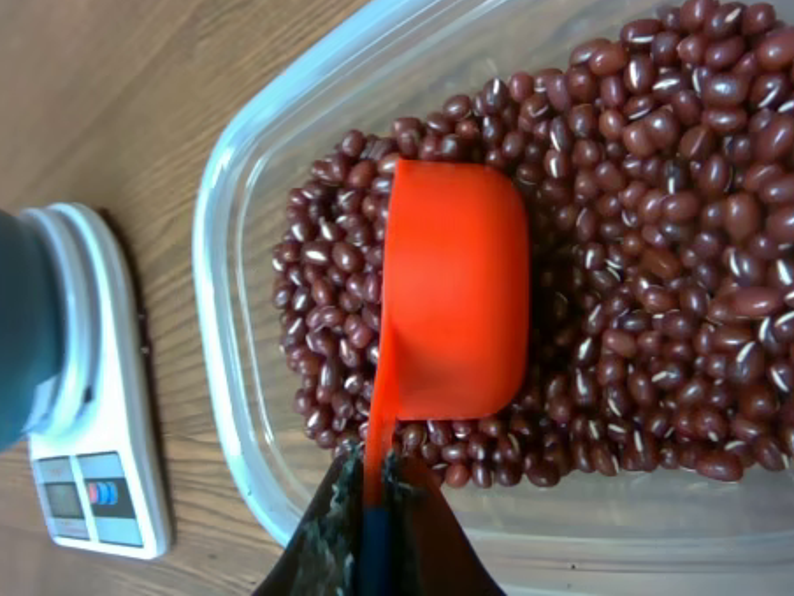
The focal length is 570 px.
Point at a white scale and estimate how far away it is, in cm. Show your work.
Pixel: (92, 443)
Opposite edges: (55, 204), (110, 552)
Size in the image = √((110 − 55)² + (552 − 204)²) = 352 px
Actual size ≈ 21.2 cm
Distance from the camera = focal length × actual size / size in the image = 570 × 21.2 / 352 = 34.3 cm
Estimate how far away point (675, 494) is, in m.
0.148
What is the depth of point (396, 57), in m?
0.120
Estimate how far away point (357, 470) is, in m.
0.084
